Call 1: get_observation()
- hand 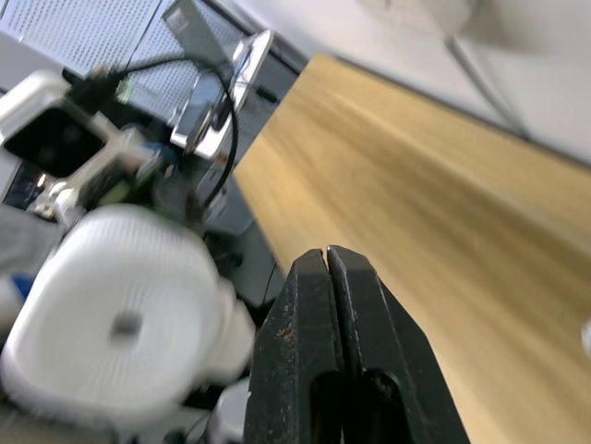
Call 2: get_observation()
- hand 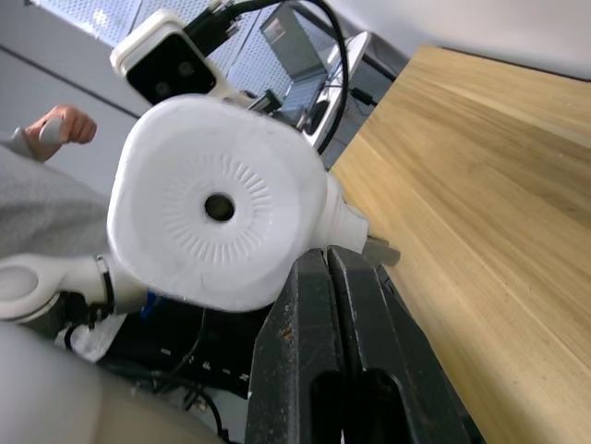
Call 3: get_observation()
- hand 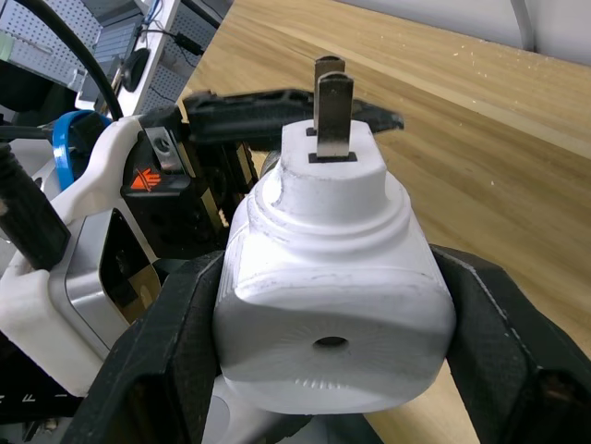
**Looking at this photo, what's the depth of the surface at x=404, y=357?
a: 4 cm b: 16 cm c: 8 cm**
c

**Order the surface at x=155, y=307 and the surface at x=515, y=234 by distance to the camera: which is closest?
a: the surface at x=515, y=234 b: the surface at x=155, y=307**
b

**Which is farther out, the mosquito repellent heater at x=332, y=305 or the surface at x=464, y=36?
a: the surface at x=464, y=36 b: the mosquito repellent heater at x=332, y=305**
a

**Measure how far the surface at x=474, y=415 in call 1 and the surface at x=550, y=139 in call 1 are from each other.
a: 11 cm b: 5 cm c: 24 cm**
c

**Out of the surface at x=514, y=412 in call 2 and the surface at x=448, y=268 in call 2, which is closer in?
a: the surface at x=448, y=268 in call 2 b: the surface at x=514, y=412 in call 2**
b

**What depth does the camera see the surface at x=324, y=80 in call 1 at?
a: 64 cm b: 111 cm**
a

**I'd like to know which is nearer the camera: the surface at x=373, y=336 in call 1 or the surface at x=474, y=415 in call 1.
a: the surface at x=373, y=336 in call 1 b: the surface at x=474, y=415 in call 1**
a

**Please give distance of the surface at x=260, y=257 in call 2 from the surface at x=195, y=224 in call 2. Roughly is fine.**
2 cm

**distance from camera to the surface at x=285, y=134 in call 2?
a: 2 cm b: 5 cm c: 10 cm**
c

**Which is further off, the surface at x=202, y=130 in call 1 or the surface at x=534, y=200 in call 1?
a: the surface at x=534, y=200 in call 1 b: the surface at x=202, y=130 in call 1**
b

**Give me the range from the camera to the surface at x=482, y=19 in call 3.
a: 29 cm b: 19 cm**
a

